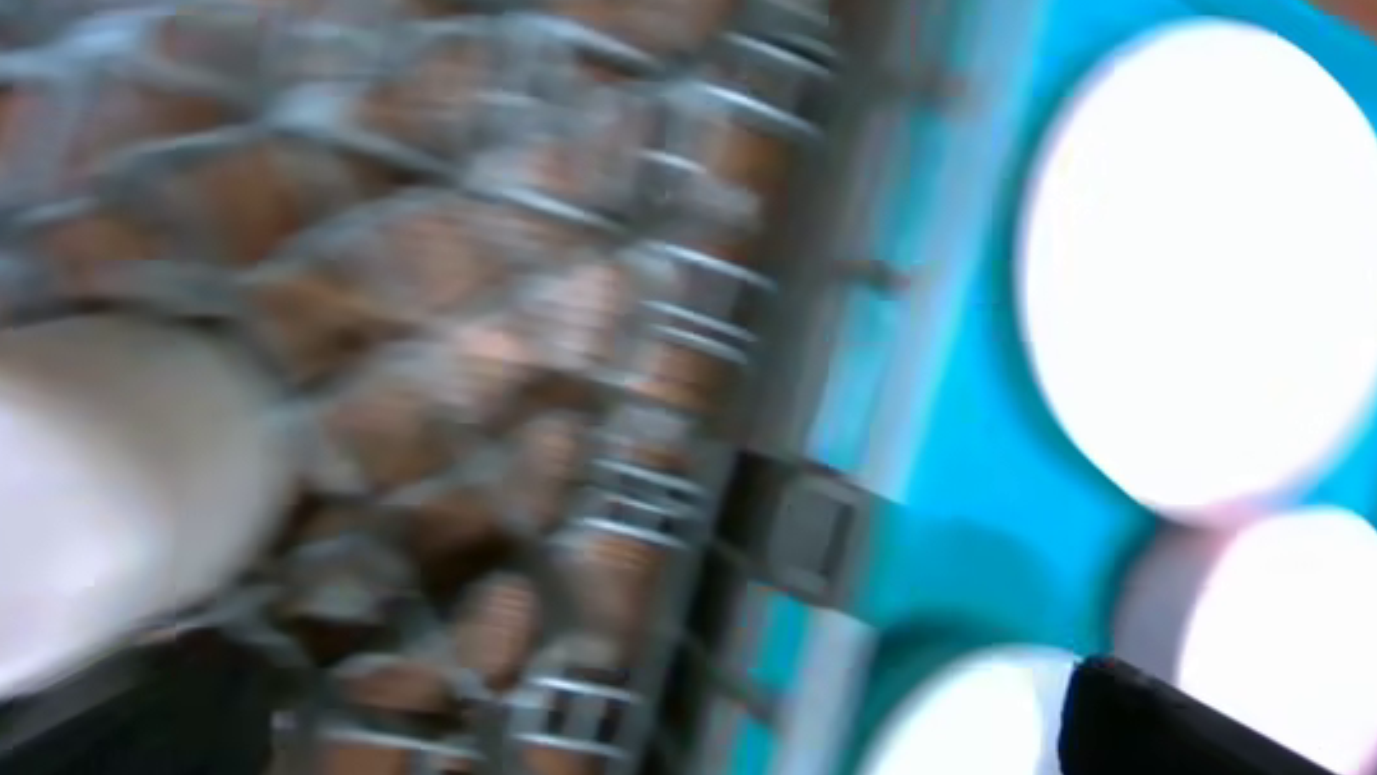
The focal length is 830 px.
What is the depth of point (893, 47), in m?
0.221
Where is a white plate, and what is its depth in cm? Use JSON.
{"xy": [1212, 256], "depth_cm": 33.8}
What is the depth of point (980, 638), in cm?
32.5
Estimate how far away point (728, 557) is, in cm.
24.5
